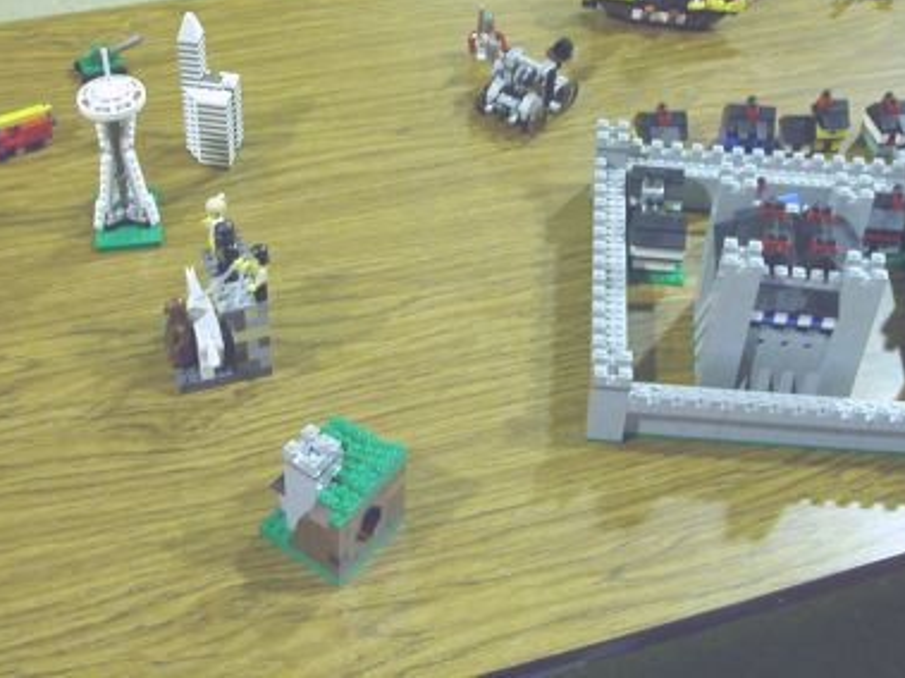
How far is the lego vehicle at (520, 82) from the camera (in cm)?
125.8
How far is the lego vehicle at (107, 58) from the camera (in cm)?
127.0
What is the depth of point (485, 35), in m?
1.306
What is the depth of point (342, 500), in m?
0.883
